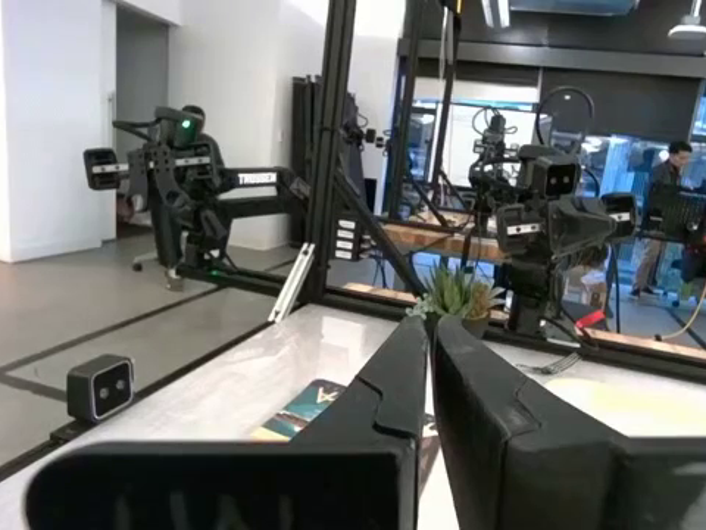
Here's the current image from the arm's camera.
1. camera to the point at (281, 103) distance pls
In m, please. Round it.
4.3
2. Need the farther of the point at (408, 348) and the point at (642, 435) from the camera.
point at (642, 435)
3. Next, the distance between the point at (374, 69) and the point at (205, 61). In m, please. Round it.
1.5
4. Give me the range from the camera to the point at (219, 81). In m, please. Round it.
4.3
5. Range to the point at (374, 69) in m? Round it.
4.2
